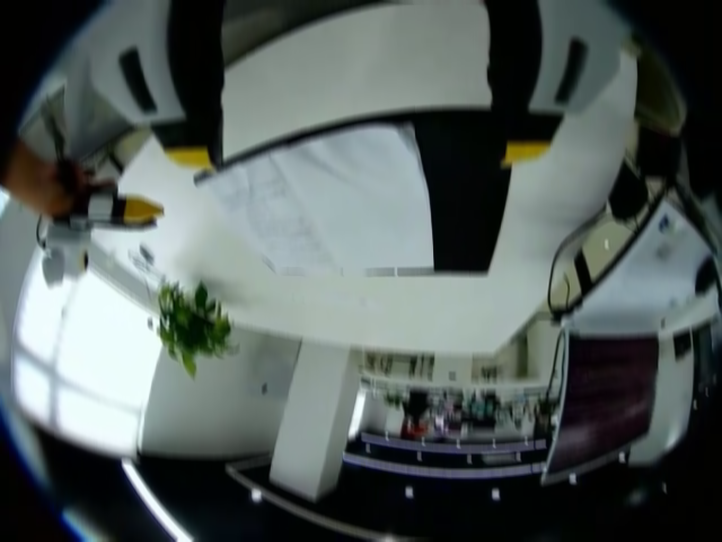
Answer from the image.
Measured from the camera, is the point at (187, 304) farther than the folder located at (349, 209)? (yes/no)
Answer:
yes
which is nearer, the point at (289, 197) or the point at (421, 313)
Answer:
the point at (289, 197)
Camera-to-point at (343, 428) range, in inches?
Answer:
approximately 103.1 inches
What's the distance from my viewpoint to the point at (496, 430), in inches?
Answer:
approximately 189.3 inches
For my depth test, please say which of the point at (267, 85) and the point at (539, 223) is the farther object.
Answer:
the point at (539, 223)
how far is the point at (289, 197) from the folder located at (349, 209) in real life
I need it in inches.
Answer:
approximately 3.7 inches
